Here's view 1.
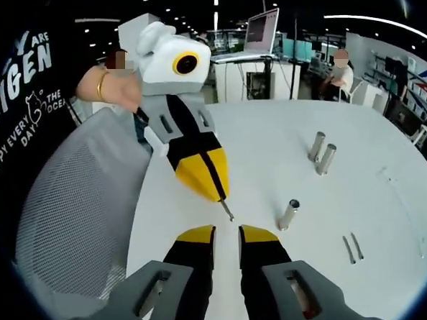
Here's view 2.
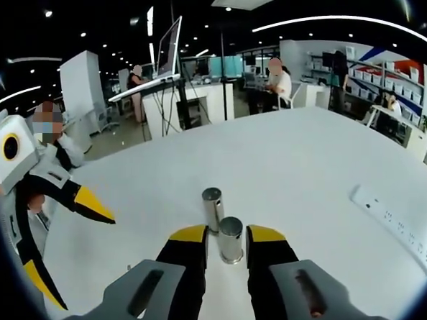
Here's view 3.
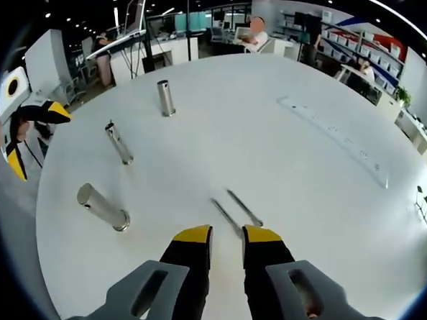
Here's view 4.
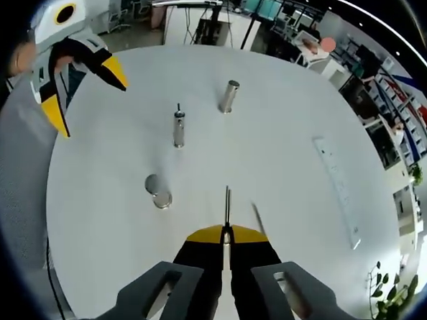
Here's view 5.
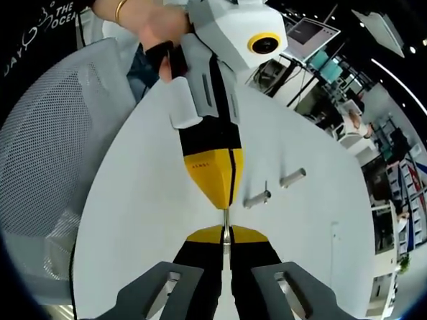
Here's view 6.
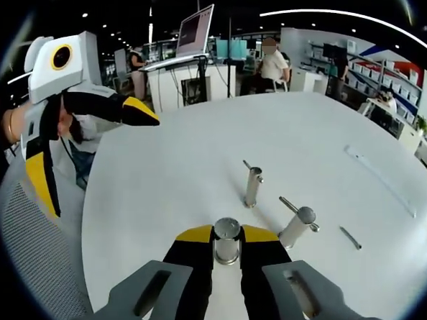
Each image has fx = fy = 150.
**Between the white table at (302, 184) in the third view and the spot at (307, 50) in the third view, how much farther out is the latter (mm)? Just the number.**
2238

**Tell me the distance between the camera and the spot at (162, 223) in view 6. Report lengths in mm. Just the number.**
179

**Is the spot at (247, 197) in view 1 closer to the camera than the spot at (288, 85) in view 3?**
yes

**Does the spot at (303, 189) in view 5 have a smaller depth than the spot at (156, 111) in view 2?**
yes

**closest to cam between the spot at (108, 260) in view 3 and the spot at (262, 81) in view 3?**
spot at (108, 260) in view 3

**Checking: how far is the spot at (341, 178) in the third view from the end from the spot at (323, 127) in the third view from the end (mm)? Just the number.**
158

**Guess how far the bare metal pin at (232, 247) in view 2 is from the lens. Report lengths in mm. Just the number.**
116

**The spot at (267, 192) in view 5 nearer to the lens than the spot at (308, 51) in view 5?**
yes

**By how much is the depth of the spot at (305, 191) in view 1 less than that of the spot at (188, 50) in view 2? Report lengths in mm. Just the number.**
3601

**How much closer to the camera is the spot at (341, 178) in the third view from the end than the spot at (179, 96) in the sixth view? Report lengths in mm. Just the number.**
1544

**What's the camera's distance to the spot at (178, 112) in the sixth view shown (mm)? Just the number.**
464

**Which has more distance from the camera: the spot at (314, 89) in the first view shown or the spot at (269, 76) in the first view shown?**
spot at (314, 89) in the first view shown

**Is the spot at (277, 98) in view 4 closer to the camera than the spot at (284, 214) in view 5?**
no

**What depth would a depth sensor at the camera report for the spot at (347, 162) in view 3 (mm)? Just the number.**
180

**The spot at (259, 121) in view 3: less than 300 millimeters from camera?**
yes

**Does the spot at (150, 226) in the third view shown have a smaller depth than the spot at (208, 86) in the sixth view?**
yes

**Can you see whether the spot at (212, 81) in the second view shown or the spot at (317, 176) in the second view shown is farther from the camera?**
spot at (212, 81) in the second view shown

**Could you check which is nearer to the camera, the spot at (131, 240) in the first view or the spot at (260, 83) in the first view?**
spot at (131, 240) in the first view

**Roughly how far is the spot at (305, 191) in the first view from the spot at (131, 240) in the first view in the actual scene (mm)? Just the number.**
300

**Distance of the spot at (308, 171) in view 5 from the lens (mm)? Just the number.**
382

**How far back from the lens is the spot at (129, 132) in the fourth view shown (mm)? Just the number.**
221

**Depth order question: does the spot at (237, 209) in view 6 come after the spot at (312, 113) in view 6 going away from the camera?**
no

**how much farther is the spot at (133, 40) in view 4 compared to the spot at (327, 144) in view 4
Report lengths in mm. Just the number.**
1587

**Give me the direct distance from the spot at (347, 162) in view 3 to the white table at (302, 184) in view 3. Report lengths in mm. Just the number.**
114

